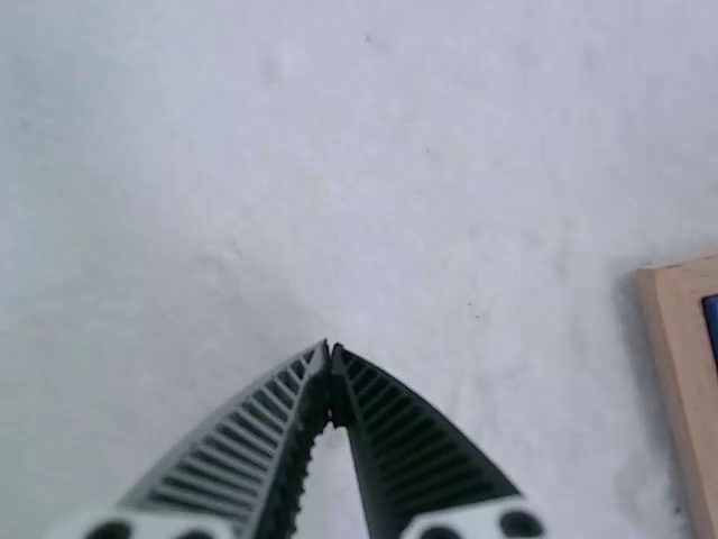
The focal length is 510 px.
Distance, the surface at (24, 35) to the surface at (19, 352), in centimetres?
roughly 8.2 centimetres
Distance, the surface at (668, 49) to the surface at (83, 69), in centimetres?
roughly 13.9 centimetres
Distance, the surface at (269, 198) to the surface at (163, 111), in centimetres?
roughly 3.4 centimetres
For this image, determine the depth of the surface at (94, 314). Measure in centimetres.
Roughly 13.5 centimetres from the viewpoint.
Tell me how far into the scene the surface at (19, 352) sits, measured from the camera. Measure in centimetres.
I'd say 13.8 centimetres.
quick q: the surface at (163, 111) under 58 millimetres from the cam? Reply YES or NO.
NO.
